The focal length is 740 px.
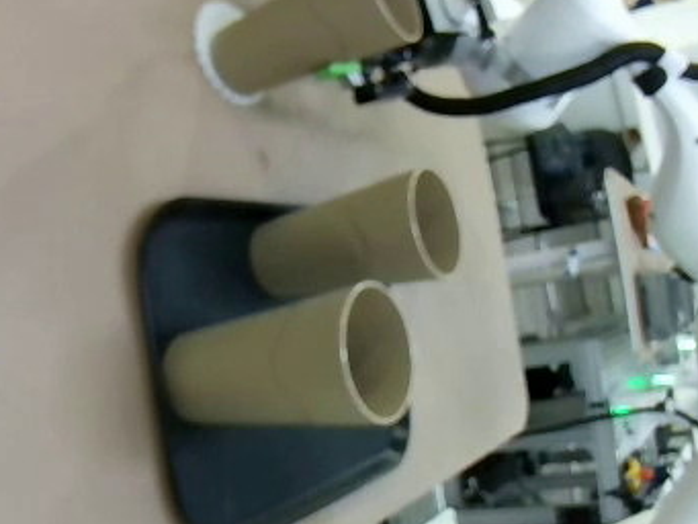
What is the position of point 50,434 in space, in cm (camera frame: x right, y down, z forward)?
(-18.0, 10.2, 41.5)

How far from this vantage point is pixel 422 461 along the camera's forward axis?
2.617 feet

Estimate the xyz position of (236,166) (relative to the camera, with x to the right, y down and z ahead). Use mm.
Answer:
(-94, -81, 620)

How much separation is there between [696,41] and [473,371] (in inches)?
126.79

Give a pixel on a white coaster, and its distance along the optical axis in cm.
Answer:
[209, 25], 62.3 cm

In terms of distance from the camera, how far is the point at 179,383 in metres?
0.49

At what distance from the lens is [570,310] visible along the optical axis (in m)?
3.55

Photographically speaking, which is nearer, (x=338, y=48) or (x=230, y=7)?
(x=338, y=48)

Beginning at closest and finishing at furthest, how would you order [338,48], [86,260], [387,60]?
[86,260] → [338,48] → [387,60]

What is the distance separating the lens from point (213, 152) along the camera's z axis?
1.967ft

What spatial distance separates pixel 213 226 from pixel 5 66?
0.21 metres

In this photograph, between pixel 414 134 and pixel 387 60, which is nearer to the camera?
pixel 387 60

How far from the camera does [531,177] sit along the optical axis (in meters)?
3.76

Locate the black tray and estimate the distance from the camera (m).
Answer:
(242, 479), 0.549 m

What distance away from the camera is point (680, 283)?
2267mm

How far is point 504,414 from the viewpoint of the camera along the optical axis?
1020 mm

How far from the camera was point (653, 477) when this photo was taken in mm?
2454

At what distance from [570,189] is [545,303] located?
56.7 cm

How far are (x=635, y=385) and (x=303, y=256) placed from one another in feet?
7.43
